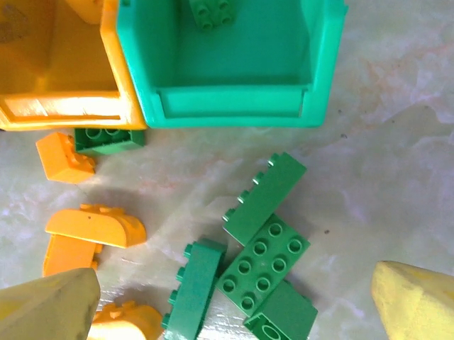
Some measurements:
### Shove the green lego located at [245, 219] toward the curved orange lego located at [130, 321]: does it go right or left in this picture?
left

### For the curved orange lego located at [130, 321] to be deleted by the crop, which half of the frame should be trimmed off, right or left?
left

